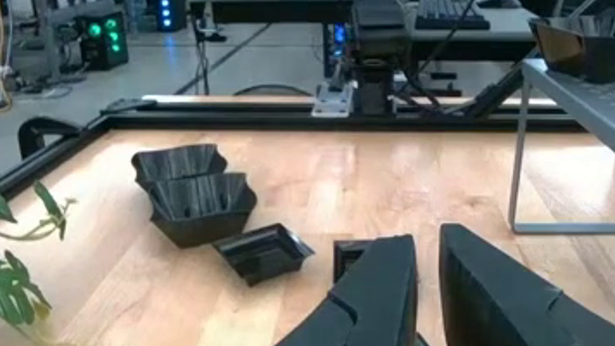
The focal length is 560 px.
Q1. How much distance separates the camera from pixel x=80, y=249 in inches?
A1. 20.0 in

Q2. What's the distance from my viewpoint to pixel x=78, y=47 in inches?
A2. 192.1 in

Q3. Pick the farther one: pixel x=567, y=184 or pixel x=147, y=113.
A3. Pixel x=147, y=113

Q4. Tell which is farther away: pixel x=474, y=33 or pixel x=26, y=23.
A4. Pixel x=26, y=23

Q5. Distance from pixel x=26, y=23 to pixel x=80, y=249 in inches?
A5. 186.0 in

Q6. Depth of pixel x=244, y=225 from the viewer in inches?
A6. 20.1 in

Q7. How distant is pixel x=474, y=33 from pixel x=147, y=113 in inches?
A7. 27.5 in

